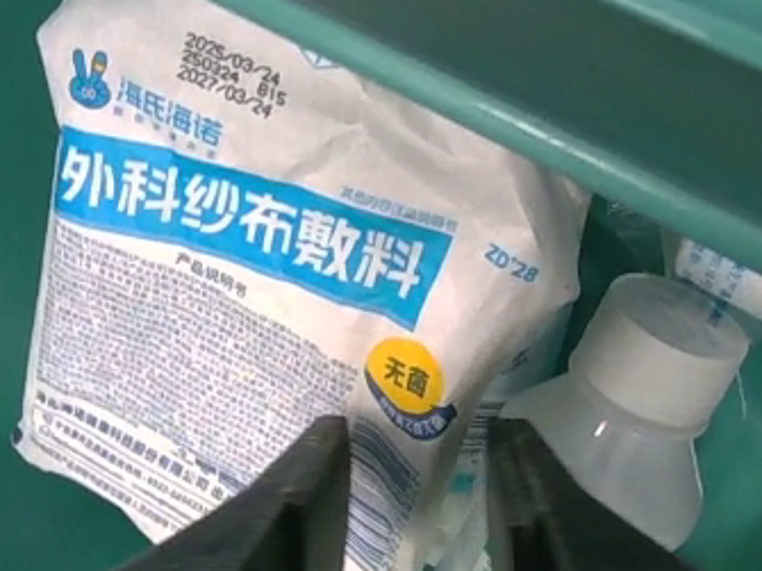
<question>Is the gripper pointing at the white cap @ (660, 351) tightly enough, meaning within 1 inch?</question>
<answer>No.</answer>
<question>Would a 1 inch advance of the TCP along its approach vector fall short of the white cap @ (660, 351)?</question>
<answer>No.</answer>
